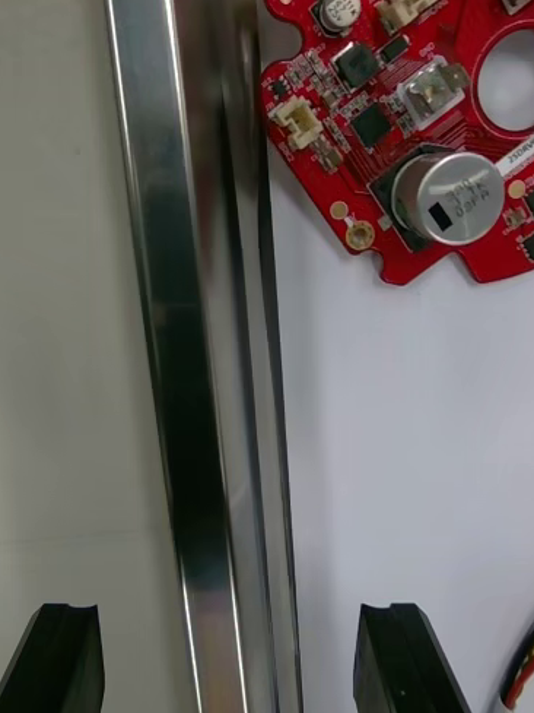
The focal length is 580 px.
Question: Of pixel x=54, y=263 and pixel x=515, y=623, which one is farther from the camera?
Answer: pixel x=515, y=623

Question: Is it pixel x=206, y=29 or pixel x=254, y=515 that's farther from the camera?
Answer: pixel x=254, y=515

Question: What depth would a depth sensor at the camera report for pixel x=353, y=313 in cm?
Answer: 12.7

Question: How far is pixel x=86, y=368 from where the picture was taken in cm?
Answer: 12.9

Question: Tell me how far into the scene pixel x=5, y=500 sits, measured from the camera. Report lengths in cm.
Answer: 13.6

